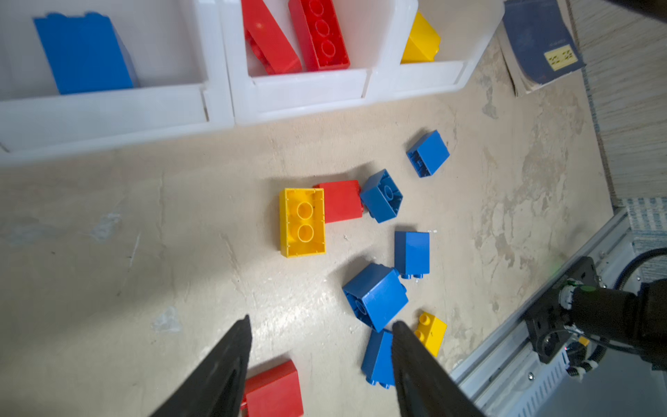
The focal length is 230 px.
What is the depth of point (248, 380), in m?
0.174
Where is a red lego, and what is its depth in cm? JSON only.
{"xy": [313, 13], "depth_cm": 19.0}
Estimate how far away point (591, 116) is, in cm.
44.3
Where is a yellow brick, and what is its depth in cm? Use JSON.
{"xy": [302, 202], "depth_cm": 18.2}
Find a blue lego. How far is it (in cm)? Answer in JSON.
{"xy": [84, 48], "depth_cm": 12.4}
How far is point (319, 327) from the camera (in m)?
0.201
